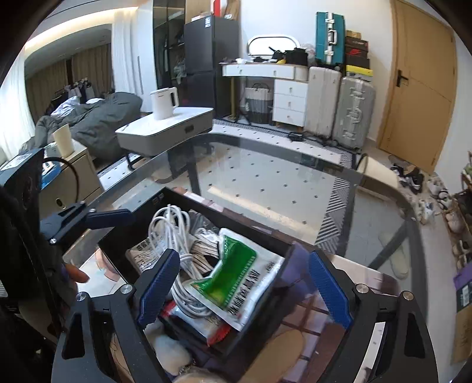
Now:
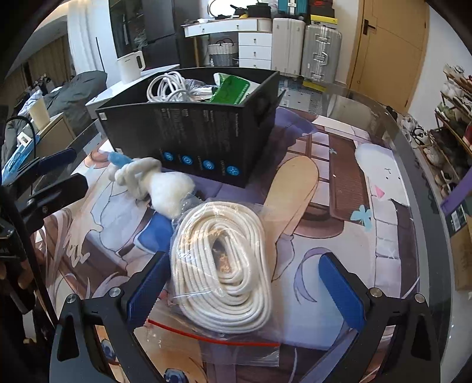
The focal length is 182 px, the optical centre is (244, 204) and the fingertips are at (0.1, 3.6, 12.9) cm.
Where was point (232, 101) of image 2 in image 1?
[232, 283]
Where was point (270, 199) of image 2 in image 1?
[250, 374]
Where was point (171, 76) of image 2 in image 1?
[172, 222]
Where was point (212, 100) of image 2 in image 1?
[211, 285]
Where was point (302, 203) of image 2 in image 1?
[274, 379]
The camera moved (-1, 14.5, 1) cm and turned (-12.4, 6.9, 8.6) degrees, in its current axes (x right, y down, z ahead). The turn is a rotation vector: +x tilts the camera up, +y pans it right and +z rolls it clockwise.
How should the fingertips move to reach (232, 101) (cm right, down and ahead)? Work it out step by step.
In image 1: (232, 283)
Lens distortion: too large to triangulate
Depth: about 16.2 cm
Right of the camera: about -1.2 cm
Down from the camera: about -10.4 cm
Offset = (right, down, depth) - fingertips = (-1.2, -10.4, 16.2) - (0.1, 3.6, 12.9) = (-1.3, -14.0, 3.3) cm
Between the fingers? no
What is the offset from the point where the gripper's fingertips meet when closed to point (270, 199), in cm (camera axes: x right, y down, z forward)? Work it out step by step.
In image 1: (250, 374)
Lens distortion: too large to triangulate
Depth: about 14.8 cm
Right of the camera = (x - centre x) * depth / focal length = (270 - 244) * 14.8 / 182 = 2.1 cm
Down from the camera = (y - centre y) * depth / focal length = (199 - 204) * 14.8 / 182 = -0.4 cm
Offset = (right, down, depth) - fingertips = (2.1, -0.4, 14.8) - (0.1, 3.6, 12.9) = (2.0, -4.0, 1.9) cm
Between the fingers? no
